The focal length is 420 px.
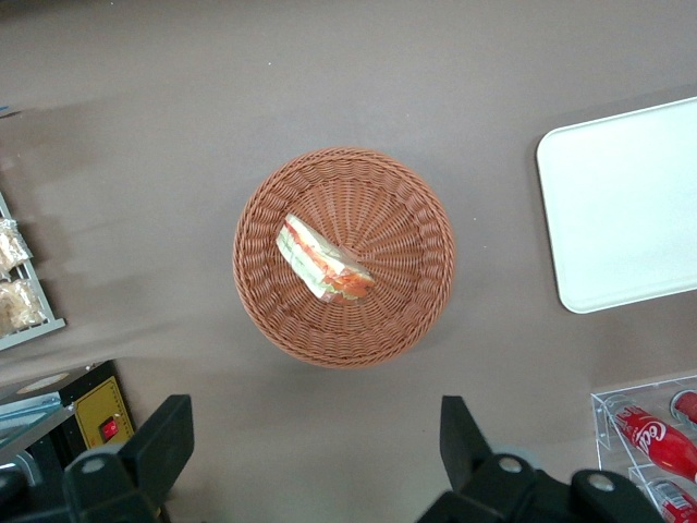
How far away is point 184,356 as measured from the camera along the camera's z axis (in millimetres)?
634

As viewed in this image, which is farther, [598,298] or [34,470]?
[598,298]

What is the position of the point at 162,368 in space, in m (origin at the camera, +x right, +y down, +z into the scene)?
(-0.286, 0.154, 0.637)

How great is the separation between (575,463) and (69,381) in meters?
0.74

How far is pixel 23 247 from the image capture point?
0.58 metres

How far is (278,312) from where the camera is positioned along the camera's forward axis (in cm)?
59.7

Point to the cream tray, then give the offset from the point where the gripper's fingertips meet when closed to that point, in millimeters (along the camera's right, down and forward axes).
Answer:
(626, 207), offset (401, -137, 429)

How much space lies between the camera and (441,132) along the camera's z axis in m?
0.58

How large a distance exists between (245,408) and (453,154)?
48.4cm

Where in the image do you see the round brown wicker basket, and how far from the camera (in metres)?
[261,294], 0.587 metres

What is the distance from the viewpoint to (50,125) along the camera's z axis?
23.28 inches

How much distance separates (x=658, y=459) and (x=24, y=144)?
37.03 inches

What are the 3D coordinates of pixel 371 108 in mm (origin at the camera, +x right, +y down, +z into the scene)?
(28, -219, 582)

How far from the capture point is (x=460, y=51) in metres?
0.57

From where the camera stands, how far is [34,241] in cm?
61.3

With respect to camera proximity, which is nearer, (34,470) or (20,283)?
(34,470)

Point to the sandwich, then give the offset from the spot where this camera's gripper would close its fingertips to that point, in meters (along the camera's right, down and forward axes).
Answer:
(322, 262), offset (-0.021, -0.058, 0.335)

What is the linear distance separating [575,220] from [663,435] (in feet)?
0.96

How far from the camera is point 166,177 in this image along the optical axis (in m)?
0.60
